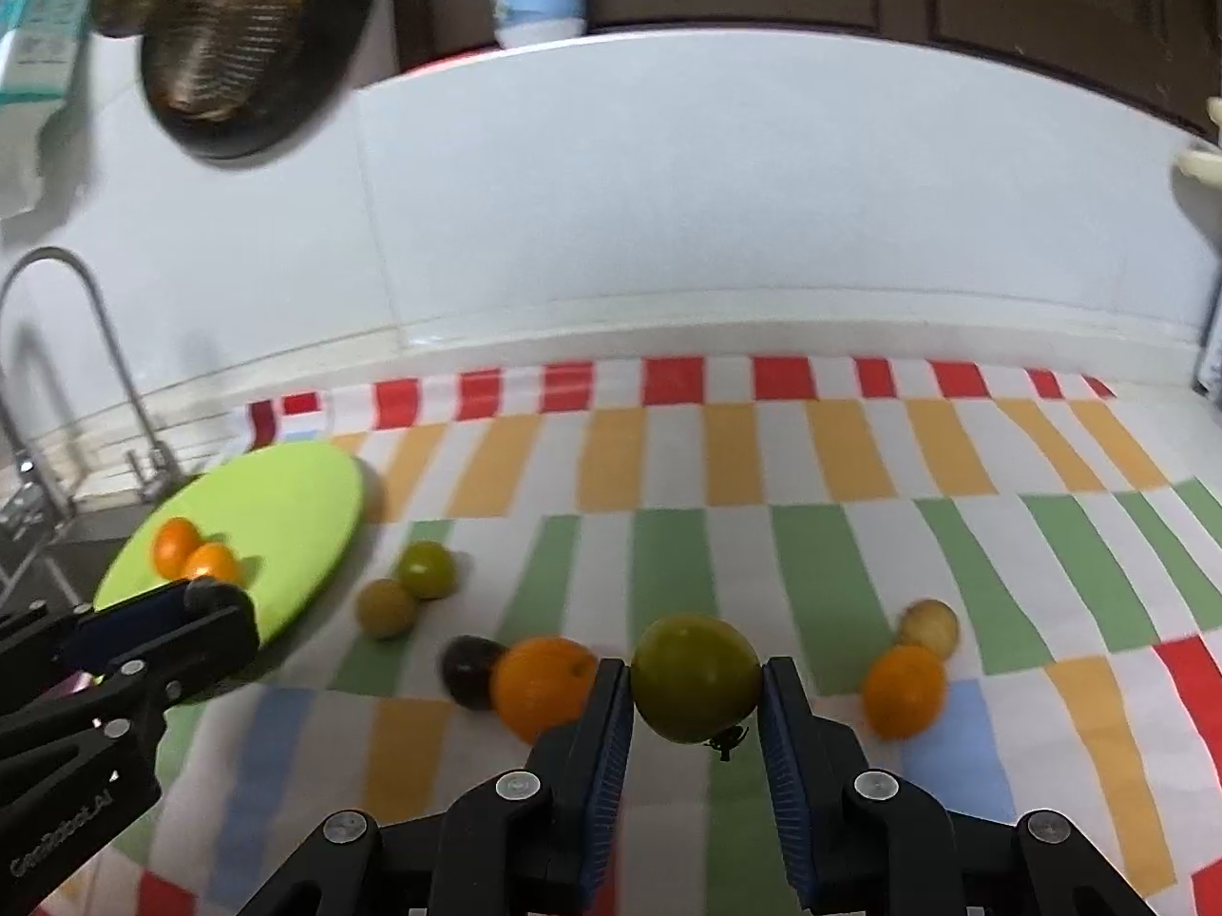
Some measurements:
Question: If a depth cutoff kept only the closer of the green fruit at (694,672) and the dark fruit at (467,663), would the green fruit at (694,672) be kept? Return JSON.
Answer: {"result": "yes"}

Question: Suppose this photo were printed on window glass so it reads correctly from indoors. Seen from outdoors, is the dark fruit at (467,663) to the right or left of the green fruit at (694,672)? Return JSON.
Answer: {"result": "right"}

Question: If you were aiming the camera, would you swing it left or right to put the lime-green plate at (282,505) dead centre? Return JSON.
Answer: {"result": "left"}

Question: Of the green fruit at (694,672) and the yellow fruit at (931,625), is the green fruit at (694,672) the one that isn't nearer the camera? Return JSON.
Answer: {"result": "no"}

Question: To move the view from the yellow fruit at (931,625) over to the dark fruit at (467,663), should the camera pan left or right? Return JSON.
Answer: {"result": "left"}

